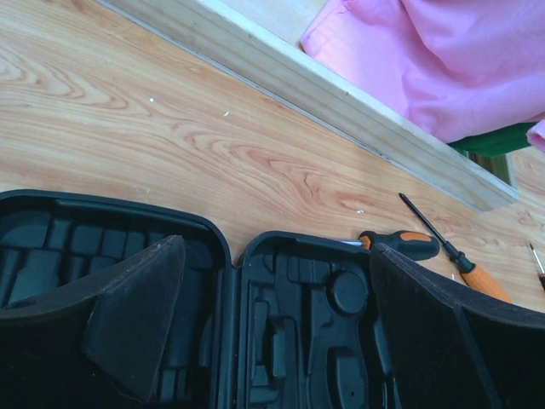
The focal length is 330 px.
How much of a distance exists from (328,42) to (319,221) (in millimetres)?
228

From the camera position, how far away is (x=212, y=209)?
10.30 inches

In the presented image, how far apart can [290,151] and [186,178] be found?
10.9cm

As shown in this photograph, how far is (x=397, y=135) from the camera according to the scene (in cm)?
35.3

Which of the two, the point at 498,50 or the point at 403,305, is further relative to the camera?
the point at 498,50

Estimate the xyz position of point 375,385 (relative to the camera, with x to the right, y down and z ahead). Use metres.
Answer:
(0.078, 0.141, 0.261)

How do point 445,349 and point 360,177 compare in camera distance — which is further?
point 360,177

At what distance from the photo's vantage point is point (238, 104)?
30.9cm

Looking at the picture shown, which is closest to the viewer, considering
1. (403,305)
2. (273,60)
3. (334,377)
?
(403,305)

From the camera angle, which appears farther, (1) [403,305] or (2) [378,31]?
(2) [378,31]

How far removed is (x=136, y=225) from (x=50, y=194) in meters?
0.051

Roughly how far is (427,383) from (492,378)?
0.031 metres

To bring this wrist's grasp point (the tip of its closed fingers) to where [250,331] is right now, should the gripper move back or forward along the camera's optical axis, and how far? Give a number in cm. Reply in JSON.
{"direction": "forward", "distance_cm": 6.7}

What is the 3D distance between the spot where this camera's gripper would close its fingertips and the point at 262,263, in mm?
116

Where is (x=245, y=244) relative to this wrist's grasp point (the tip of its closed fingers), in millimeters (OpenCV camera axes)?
(-25, 11, 117)

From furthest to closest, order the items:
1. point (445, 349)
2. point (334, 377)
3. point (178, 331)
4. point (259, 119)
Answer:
point (259, 119) → point (334, 377) → point (178, 331) → point (445, 349)

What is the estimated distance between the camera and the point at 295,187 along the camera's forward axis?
31.2cm

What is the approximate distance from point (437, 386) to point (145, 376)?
0.088 meters

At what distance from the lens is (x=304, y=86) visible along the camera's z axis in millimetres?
314

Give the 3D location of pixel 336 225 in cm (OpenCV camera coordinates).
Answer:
(5.7, 1.7, 32.2)

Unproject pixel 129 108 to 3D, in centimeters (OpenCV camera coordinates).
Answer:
(-11.4, -7.6, 25.3)

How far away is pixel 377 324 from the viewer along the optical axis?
273mm

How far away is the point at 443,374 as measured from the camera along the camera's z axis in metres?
0.082

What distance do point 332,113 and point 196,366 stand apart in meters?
0.260

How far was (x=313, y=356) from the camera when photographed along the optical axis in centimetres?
24.9

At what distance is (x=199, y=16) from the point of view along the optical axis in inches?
10.42

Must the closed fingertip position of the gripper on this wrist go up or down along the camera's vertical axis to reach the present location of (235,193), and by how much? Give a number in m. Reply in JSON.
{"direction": "up", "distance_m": 0.030}
